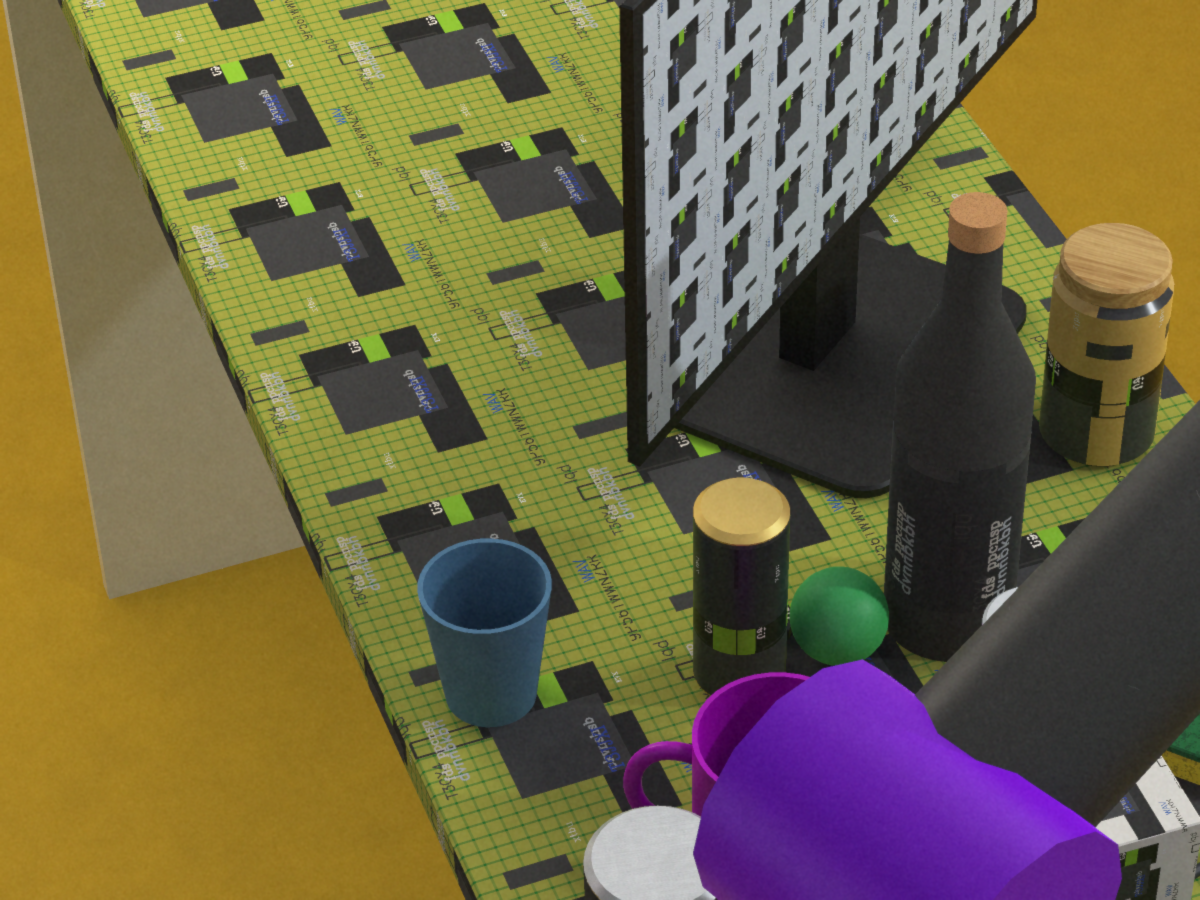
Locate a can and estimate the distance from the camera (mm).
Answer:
(739, 582), 1785 mm

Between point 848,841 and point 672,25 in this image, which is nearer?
point 848,841

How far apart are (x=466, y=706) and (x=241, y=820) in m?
1.122

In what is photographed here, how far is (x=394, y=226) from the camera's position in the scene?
218.1 cm

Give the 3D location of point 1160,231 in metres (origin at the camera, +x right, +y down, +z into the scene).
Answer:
(0.601, -0.234, 3.502)

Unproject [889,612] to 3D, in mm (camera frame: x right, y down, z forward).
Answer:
(167, 94, 1885)

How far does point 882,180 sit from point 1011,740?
1.039 meters

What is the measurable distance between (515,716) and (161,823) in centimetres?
113.7

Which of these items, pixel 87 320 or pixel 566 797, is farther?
pixel 87 320

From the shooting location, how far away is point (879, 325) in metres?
2.081

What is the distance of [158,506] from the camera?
10.071 ft

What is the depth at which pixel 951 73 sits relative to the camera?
204.8 centimetres

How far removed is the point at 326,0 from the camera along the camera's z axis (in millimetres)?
2376

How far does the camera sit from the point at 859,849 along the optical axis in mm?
980

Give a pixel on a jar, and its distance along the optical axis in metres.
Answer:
[1106,344], 1.922 metres

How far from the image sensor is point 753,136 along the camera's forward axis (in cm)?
181.2

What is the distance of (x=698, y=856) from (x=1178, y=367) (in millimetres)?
2392

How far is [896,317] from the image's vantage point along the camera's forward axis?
2087 millimetres

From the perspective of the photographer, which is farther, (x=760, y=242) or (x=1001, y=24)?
(x=1001, y=24)
